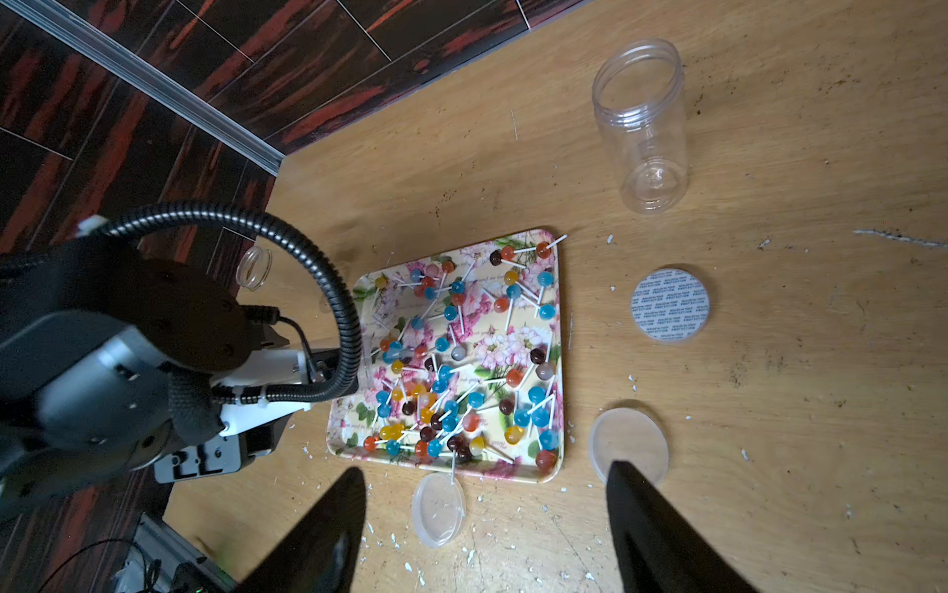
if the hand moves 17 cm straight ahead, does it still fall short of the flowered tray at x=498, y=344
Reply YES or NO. YES
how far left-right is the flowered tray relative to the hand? 1.6 cm right
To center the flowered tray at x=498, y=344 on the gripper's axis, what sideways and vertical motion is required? 1.6 cm right and 10.0 cm down
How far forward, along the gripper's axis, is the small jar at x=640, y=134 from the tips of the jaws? 17.0 cm
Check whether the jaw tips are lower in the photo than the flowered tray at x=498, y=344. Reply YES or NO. YES
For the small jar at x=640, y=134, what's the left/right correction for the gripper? 10.0 cm right
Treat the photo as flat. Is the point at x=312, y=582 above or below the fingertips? below
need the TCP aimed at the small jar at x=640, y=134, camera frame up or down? up
